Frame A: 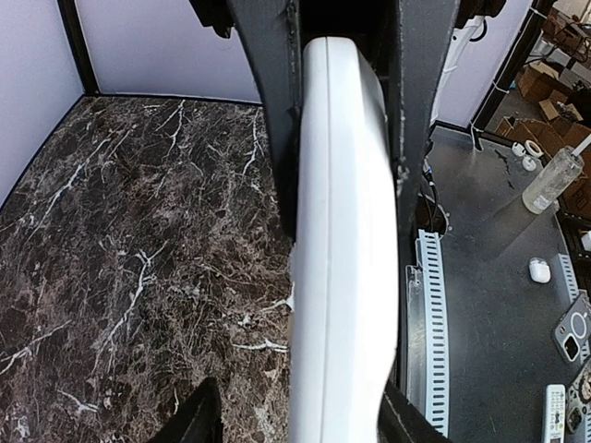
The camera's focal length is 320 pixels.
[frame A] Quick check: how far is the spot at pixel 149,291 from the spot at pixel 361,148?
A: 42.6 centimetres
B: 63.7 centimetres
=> A
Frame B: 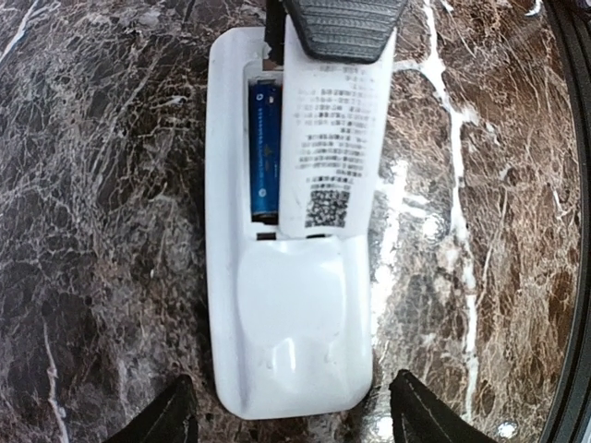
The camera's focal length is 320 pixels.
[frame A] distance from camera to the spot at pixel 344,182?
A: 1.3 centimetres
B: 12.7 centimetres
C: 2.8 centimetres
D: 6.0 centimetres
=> D
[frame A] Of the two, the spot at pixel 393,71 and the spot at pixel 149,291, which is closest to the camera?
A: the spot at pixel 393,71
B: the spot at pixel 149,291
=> A
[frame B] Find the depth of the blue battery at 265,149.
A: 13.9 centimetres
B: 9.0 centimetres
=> B
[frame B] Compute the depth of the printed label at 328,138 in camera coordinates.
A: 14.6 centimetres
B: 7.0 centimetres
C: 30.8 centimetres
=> B
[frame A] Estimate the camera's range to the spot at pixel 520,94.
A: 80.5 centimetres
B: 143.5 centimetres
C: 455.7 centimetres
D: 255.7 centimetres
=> D
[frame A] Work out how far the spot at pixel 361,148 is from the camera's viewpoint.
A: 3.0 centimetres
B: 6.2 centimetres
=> B
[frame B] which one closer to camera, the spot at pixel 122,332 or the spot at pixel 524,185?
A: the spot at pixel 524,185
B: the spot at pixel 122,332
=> B
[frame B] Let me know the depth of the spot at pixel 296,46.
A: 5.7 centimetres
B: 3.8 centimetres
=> A
